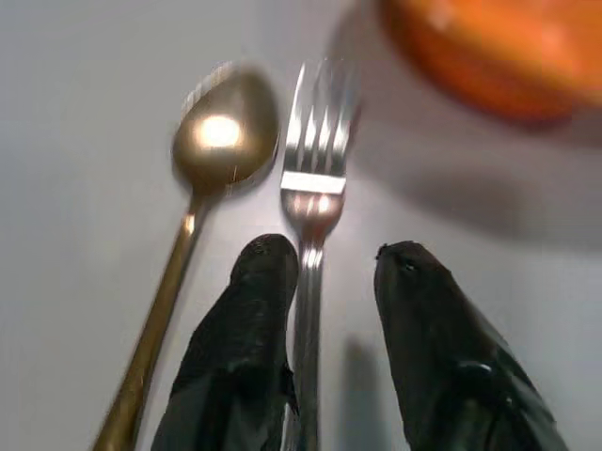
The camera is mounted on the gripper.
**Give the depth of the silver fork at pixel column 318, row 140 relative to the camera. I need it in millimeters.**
It's about 159 mm away.

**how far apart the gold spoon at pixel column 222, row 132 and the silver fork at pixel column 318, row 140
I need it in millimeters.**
approx 39 mm

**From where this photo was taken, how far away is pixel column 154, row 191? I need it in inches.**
That's 5.6 in.

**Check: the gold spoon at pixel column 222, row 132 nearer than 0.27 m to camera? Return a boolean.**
true

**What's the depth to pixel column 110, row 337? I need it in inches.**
Approximately 4.6 in.

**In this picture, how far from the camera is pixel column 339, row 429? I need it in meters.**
Close to 0.110 m.

